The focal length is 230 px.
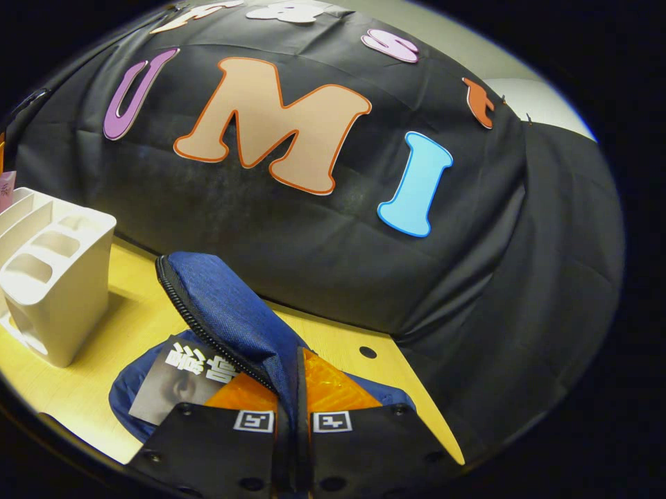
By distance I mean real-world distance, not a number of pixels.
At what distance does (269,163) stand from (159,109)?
32.3 centimetres

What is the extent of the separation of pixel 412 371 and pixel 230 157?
0.75 meters

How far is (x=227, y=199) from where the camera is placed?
0.43m

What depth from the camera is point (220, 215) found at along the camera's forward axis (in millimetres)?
440

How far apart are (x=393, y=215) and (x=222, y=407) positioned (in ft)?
1.71

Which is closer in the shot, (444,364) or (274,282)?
(274,282)

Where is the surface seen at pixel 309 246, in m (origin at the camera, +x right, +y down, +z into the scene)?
(-0.053, -0.008, 0.503)

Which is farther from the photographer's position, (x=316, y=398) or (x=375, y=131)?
(x=375, y=131)

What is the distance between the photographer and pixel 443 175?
0.53 metres

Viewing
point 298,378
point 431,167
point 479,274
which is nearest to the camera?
point 298,378

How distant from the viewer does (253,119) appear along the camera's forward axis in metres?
0.36

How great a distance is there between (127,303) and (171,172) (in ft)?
1.09

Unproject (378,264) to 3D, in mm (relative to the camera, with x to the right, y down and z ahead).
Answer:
(116, 42, 551)

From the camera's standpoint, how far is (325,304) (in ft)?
1.88

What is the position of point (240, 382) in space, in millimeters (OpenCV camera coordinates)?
(-43, 76, 84)

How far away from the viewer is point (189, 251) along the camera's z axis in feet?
1.52

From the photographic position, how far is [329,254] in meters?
0.52

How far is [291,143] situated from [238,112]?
0.14 metres

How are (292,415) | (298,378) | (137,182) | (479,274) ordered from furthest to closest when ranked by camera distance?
(479,274), (137,182), (298,378), (292,415)

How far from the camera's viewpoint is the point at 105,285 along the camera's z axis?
0.719 ft

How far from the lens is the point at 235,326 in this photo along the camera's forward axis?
101mm

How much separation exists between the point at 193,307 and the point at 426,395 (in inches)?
22.55
